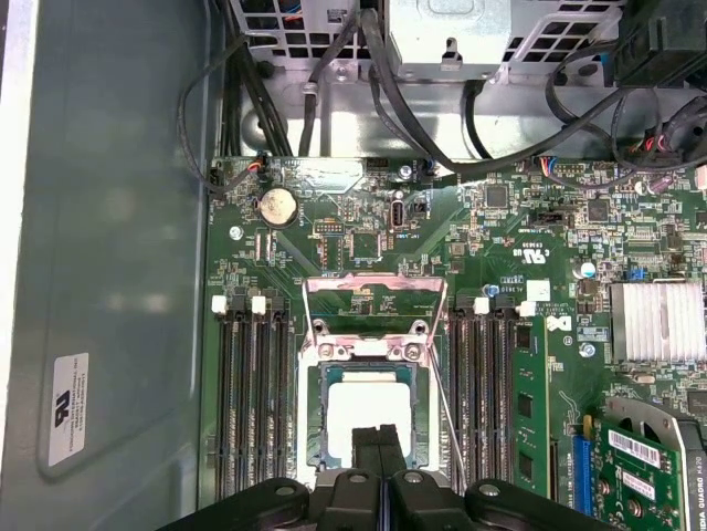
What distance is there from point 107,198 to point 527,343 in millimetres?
197

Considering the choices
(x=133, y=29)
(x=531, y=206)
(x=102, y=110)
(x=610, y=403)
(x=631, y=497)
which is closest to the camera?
(x=102, y=110)

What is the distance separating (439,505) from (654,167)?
0.776ft

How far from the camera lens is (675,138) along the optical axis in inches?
10.01

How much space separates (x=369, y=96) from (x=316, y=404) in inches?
7.22

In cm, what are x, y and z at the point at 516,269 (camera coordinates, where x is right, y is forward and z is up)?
(9.2, 24.5, 0.0)

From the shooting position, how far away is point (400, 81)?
0.880 feet

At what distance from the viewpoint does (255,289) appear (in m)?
0.241

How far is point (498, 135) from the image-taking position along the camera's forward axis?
26.5 centimetres

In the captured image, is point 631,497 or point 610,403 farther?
point 610,403

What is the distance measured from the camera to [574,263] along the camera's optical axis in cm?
24.5

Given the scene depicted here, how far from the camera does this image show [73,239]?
0.129 m

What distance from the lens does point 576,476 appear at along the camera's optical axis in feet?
0.764

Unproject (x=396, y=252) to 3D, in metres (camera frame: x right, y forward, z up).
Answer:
(0.025, 0.245, 0.010)

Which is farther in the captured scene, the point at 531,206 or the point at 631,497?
the point at 531,206

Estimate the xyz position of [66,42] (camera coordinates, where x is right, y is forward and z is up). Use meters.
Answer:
(-0.082, 0.125, 0.065)

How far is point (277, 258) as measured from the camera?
0.800 ft

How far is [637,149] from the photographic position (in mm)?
247

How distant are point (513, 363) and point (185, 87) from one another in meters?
0.219

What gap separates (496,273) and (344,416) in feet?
0.373

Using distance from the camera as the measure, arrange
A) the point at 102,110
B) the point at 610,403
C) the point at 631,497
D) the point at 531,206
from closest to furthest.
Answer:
the point at 102,110
the point at 631,497
the point at 610,403
the point at 531,206

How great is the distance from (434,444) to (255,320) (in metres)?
0.116

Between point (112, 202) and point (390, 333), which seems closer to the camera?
point (112, 202)
